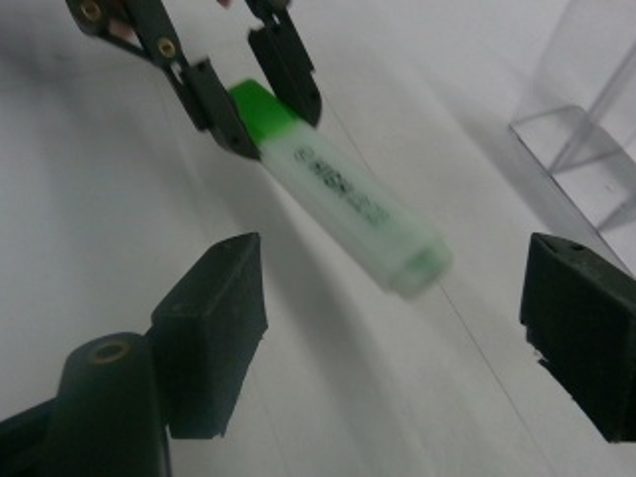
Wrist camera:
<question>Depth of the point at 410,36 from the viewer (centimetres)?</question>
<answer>30.1 cm</answer>
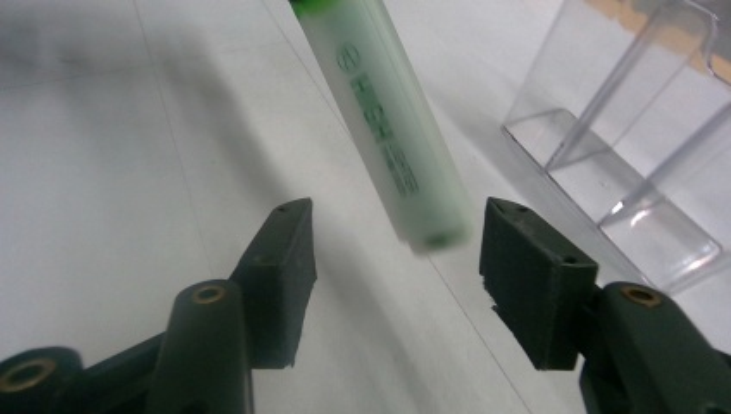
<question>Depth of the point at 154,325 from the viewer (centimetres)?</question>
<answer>14.7 cm</answer>
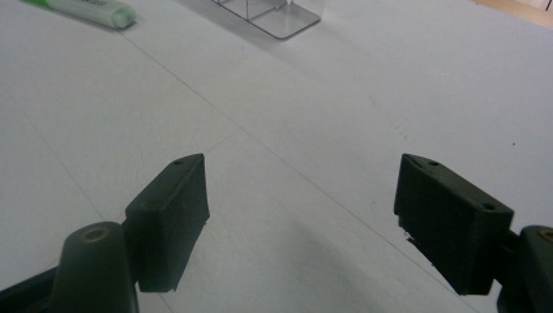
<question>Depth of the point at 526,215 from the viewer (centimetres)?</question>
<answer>15.7 cm</answer>
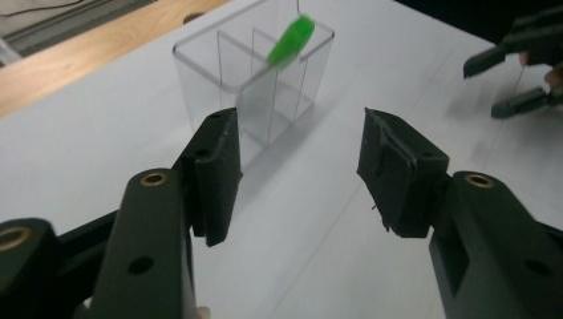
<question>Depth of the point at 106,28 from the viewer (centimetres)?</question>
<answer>38.5 cm</answer>
